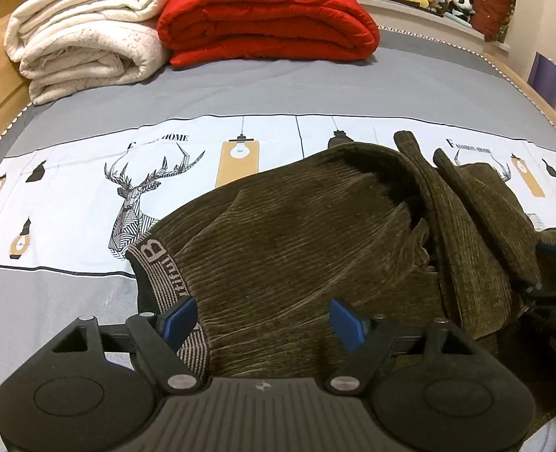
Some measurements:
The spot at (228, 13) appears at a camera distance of 523 mm.
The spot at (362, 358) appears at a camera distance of 72 mm.
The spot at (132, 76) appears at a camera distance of 606 mm.
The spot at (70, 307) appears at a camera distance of 268 mm.
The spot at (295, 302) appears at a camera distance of 267 mm.
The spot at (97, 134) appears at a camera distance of 486 mm.
